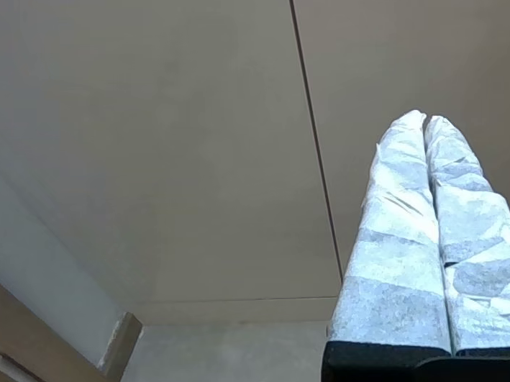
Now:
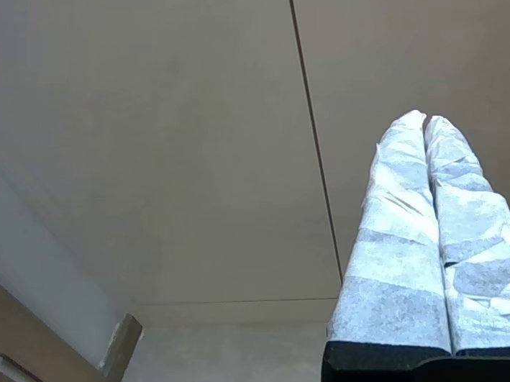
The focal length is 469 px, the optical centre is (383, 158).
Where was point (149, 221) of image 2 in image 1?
[149, 220]
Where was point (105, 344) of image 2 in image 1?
[105, 343]
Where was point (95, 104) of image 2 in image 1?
[93, 103]
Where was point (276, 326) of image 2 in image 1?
[276, 324]
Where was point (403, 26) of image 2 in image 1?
[403, 25]
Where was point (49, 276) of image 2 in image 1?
[49, 275]
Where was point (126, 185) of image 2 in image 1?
[125, 185]
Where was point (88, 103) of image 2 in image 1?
[87, 102]
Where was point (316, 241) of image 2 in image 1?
[315, 240]
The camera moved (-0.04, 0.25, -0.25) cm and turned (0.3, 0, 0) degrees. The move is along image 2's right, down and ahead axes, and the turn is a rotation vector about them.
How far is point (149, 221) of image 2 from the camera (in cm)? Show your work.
In image 1: (149, 220)
Lens distortion: small
Without the rotation = (149, 220) rotated by (-0.3, 0, 0) degrees = (149, 223)
Parallax in y = 223 - 221 = 2 px, too small to triangulate
Depth ≈ 82.2 cm
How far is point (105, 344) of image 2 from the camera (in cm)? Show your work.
In image 1: (105, 343)
Lens distortion: small
Without the rotation = (105, 343) rotated by (-0.3, 0, 0) degrees = (104, 346)
Parallax in y = 346 - 344 = 2 px, too small to triangulate
Depth ≈ 98.1 cm
